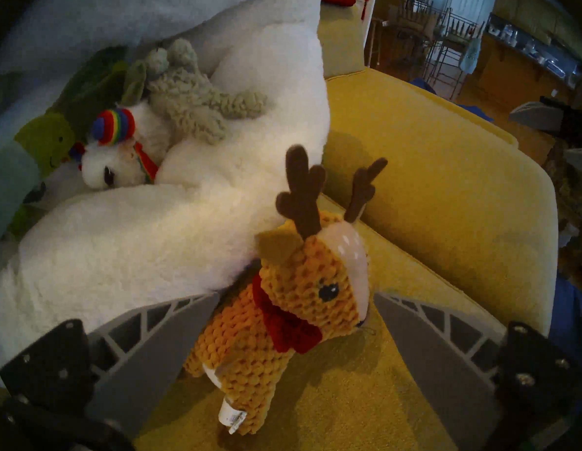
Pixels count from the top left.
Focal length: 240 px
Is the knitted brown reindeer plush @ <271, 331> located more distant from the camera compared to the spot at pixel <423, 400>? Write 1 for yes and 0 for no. 0
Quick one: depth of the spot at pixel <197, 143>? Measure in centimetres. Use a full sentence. The distance from the camera to the spot at pixel <197, 143> is 18.0 centimetres.
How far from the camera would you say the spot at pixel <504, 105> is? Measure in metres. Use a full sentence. The distance between the lens and the spot at pixel <504, 105> is 2.753 metres.
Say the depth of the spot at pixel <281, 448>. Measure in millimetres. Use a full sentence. The range from the camera to the spot at pixel <281, 448> is 145 millimetres.
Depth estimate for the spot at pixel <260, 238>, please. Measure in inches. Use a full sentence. The spot at pixel <260, 238> appears at a camera distance of 4.1 inches.
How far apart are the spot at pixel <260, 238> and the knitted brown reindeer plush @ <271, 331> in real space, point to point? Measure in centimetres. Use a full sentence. Measured point to point, the spot at pixel <260, 238> and the knitted brown reindeer plush @ <271, 331> are 6.7 centimetres apart.
